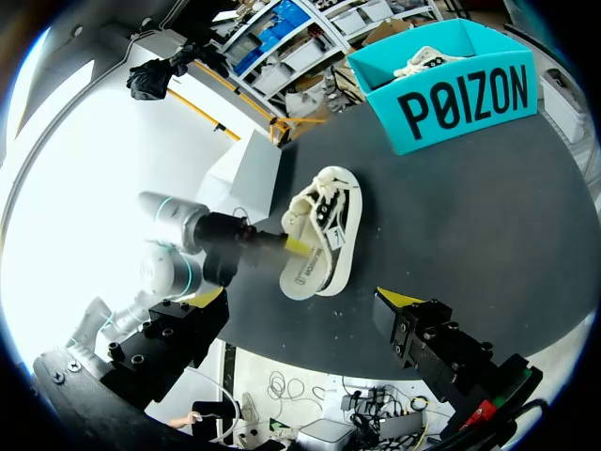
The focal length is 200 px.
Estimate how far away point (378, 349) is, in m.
0.234
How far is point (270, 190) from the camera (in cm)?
61.0
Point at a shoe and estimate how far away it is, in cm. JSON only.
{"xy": [322, 218], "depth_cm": 30.6}
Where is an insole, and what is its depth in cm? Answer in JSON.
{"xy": [303, 276], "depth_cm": 29.6}
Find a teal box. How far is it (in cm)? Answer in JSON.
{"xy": [420, 96], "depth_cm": 22.8}
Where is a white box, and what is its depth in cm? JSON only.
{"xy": [310, 52], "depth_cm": 146.0}
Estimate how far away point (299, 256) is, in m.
0.310
